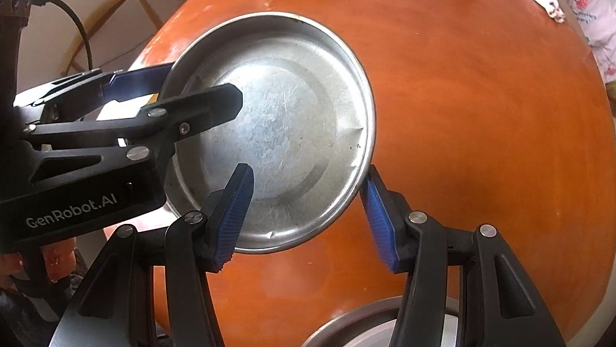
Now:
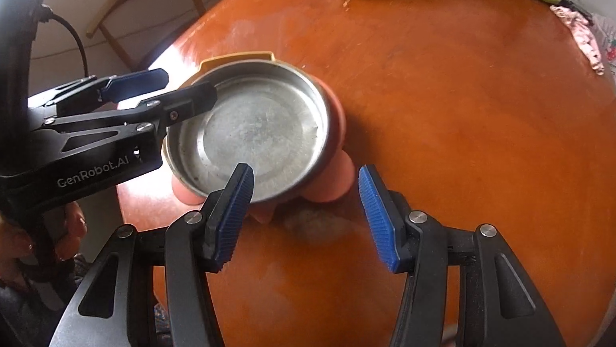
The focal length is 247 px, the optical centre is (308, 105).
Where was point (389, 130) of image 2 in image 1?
hidden
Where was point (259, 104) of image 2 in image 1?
hidden
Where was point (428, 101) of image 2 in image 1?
hidden
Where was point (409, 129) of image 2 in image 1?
hidden
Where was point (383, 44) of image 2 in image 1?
hidden
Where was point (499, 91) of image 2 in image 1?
[428, 58]
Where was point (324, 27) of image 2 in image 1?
hidden
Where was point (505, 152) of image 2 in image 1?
[436, 119]
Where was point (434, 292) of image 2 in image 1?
on the gripper
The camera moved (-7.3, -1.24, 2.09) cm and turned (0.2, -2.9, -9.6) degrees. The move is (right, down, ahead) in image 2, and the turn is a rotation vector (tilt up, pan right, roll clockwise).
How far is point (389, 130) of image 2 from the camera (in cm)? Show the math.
Match in image 1: hidden, so can't triangulate
Depth by eye ≈ 22.8 cm
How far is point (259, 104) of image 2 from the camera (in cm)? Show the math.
Match in image 1: hidden, so can't triangulate
Depth by eye ≈ 22.7 cm
